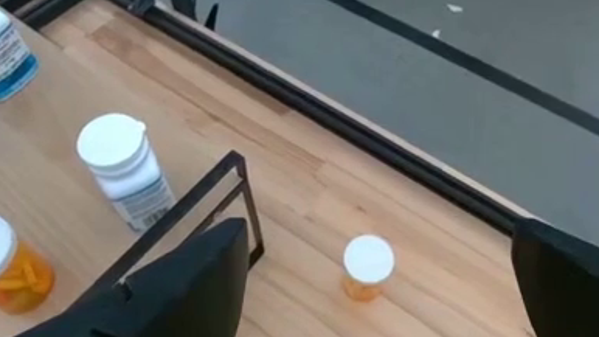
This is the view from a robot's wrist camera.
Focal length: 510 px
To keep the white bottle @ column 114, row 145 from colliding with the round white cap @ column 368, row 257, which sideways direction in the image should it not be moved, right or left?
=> right
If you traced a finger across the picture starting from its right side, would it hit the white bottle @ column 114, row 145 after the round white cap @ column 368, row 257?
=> yes
